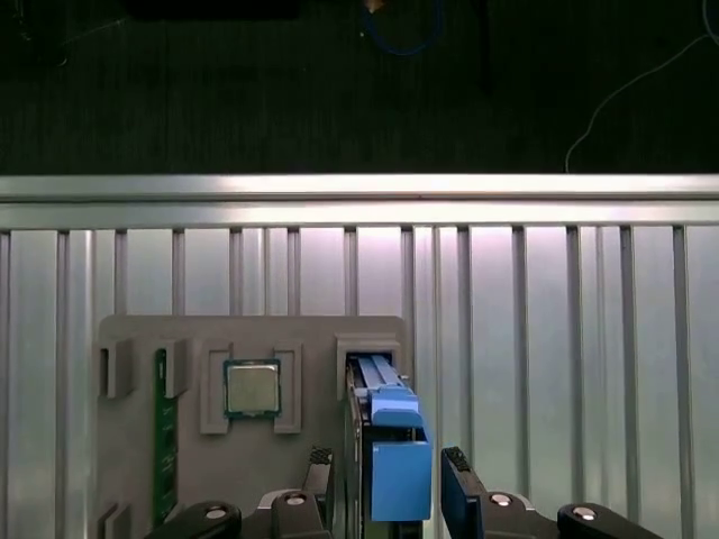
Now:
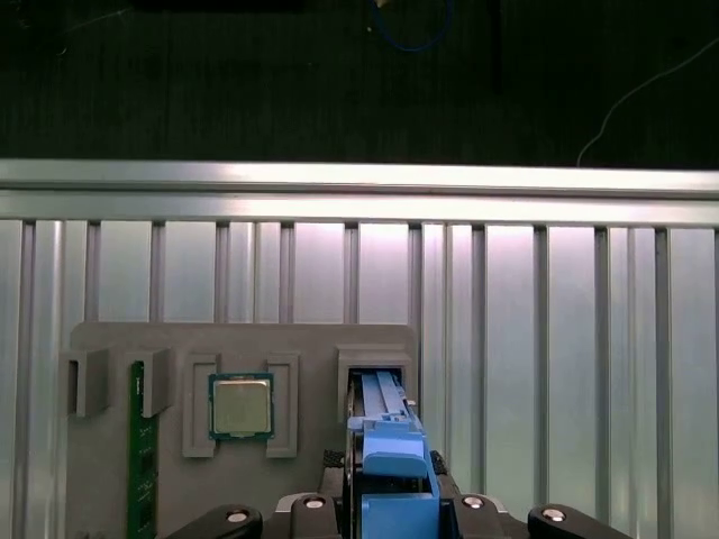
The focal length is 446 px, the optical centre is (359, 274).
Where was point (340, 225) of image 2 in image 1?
[340, 229]
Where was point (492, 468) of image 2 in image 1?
[479, 443]
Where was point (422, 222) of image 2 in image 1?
[413, 225]
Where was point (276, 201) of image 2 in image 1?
[283, 209]
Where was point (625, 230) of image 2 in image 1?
[593, 229]
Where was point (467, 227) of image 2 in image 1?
[453, 229]
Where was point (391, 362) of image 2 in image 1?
[384, 347]
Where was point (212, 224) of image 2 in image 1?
[226, 230]
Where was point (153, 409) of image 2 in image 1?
[174, 391]
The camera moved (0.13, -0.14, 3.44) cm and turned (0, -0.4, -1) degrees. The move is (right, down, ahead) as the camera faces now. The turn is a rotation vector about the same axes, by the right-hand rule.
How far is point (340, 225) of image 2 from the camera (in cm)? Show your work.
Match in image 1: (340, 229)
Lens distortion: small
With the camera's turn undone = (340, 229) rotated by (0, 0.4, 1) degrees = (344, 229)
Parallax in x = 344 − 340 = 4 px, too small to triangulate
Depth ≈ 27.5 cm
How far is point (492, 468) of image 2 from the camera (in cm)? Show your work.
Match in image 1: (479, 443)
Lens distortion: small
With the camera's turn undone = (479, 443) rotated by (0, 0.4, 1) degrees = (479, 445)
Parallax in y = 445 − 468 = -23 px
Pixels from centre = 445 − 274 = 171 px
Depth = (focal length × move down − pixels from centre × move ahead) ÷ parallax = (446 × (-0.14) − 171 × 3.44) ÷ (-23) = (-62.44 − 588.24) ÷ (-23) = -650.68 ÷ (-23) = 28.3 cm
